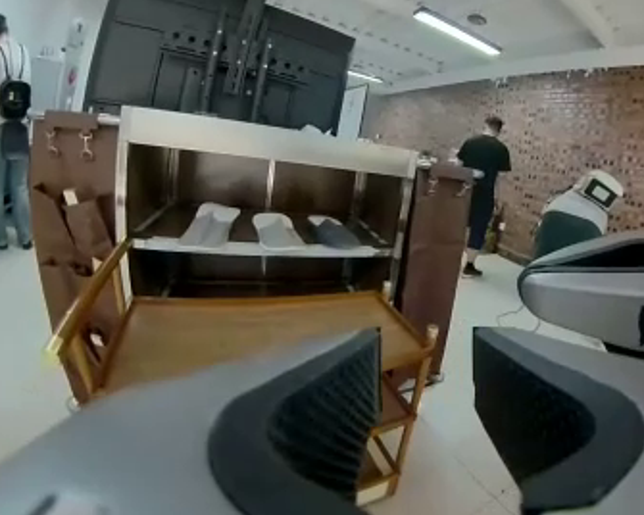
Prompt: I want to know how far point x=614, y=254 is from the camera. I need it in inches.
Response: 4 in

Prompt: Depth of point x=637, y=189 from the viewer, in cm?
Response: 161 cm

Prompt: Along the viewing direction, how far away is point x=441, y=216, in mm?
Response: 860 mm

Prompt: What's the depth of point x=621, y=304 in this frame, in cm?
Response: 8 cm

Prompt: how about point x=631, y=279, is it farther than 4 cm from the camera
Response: yep

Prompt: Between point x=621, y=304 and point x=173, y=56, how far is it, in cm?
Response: 146 cm

